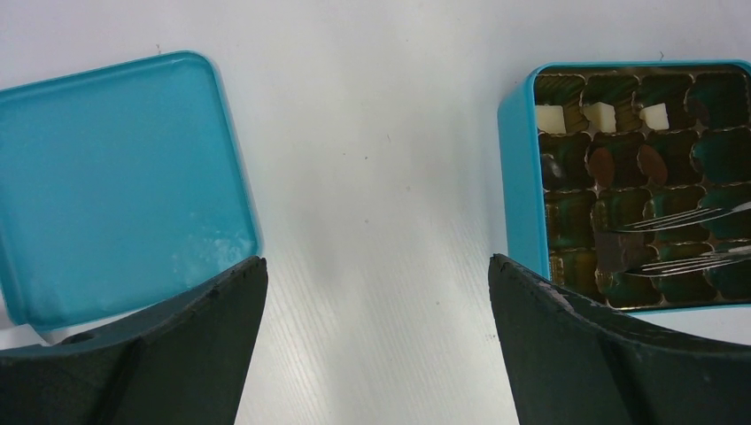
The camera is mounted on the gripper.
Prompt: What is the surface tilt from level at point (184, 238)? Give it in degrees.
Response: 1

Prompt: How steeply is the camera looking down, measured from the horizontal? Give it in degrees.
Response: 84

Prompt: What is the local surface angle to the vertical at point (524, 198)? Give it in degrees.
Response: 0

